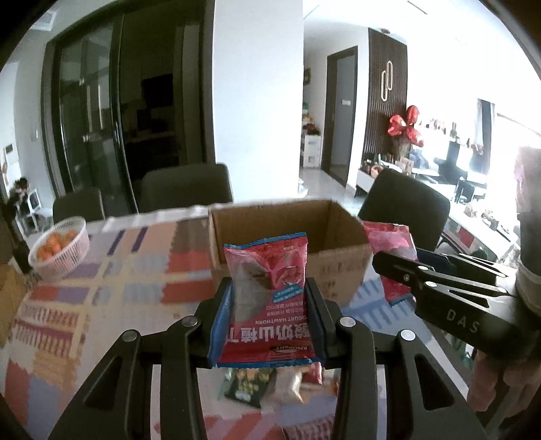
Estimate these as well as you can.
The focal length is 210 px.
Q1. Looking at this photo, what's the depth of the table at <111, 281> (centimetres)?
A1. 37.5 cm

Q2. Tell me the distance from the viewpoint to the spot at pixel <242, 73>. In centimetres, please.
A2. 102.6 cm

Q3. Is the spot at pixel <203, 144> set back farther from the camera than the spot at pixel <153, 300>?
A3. yes

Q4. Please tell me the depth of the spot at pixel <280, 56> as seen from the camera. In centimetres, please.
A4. 99.4 cm

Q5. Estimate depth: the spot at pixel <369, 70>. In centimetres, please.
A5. 165.9 cm

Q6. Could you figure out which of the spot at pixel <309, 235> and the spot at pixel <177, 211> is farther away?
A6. the spot at pixel <177, 211>

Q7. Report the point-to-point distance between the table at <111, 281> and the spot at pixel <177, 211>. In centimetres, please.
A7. 33.9 cm

